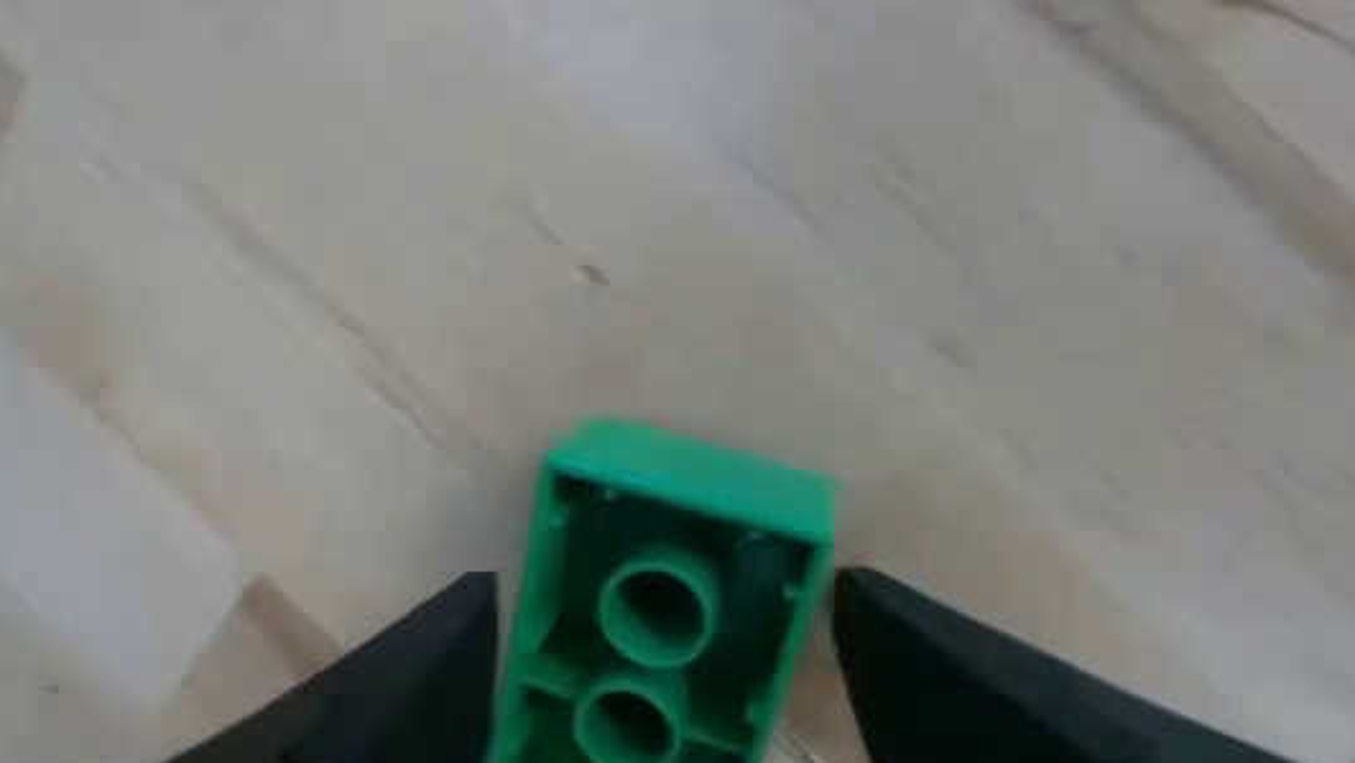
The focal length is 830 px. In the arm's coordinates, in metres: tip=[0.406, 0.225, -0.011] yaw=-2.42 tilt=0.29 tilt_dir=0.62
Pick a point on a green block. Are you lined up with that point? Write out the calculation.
Green block: pixel (654, 677)
Going straight down, the gripper lands at: (686, 602)
Error right in the image ~ 0.001 m
Error up in the image ~ 0.003 m
Image right, in the arm's axes = (cos(yaw), sin(yaw)) = (cos(-2.42), sin(-2.42)) = (-0.751, -0.661)
Image up, in the arm's axes = (-sin(yaw), cos(yaw)) = (0.661, -0.751)
Move = error right * image right + error up * image up = 0.001 * (-0.751, -0.661) + 0.003 * (0.661, -0.751) = (0.001, -0.003) m
Goal = tip + move = (0.406, 0.225) + (0.001, -0.003) = (0.407, 0.222) m
Length of the move = sqrt(0.001**2 + (-0.003)**2) = 0.003 m
Lined up (within 0.02 m)? 0.003 < 0.02, so yes
